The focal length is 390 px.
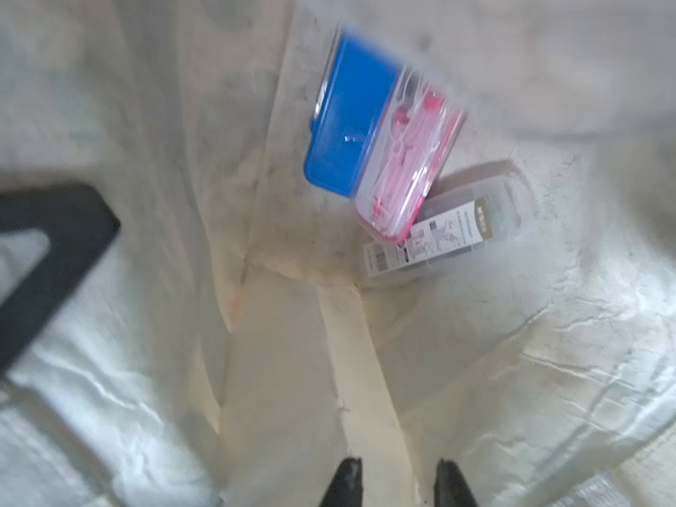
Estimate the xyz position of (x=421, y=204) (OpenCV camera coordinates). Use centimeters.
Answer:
(5.6, -3.0, 24.9)

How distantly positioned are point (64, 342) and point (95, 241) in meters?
0.028

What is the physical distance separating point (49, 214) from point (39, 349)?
35 mm

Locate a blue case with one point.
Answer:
[342,116]

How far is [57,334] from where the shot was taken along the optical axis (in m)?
0.117

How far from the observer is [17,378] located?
0.378 ft

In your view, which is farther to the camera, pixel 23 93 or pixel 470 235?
pixel 470 235

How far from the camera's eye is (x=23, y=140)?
10.4 centimetres

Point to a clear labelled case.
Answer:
(445,231)

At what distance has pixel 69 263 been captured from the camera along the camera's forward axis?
0.109 metres

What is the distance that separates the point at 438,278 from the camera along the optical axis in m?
0.246

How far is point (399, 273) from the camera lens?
269 millimetres

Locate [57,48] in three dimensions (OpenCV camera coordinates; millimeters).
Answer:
(-62, -44, 103)

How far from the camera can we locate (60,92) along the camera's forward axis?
0.346ft

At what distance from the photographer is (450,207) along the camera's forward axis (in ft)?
0.780

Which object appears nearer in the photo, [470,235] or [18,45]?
[18,45]

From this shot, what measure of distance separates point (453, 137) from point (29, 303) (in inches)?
7.76
